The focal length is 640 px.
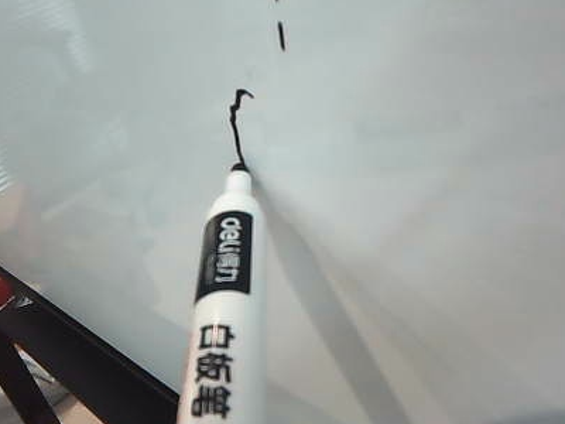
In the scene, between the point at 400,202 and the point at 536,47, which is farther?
the point at 400,202

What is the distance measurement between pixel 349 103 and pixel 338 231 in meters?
0.038

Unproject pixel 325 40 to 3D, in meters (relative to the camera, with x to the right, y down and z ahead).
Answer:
(0.009, -0.035, 0.132)

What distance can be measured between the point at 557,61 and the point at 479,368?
0.078 metres

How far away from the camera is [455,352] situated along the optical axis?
6.02 inches

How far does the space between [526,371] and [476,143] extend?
2.14 inches

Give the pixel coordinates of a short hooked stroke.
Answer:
[233,125]

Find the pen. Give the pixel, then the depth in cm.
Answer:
[222,348], 10.9 cm

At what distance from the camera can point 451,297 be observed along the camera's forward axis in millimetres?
144

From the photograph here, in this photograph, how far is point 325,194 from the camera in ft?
0.520

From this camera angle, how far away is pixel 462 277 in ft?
0.452

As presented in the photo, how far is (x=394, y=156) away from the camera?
0.134 m

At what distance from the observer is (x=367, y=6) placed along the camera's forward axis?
12.0cm

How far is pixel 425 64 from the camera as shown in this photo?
0.382 feet

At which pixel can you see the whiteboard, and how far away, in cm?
[493, 178], 11.8 cm

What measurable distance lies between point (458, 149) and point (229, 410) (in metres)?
0.063

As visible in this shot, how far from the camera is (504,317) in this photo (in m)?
0.135

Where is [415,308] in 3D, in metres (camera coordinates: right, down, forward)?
(0.032, 0.023, 0.155)
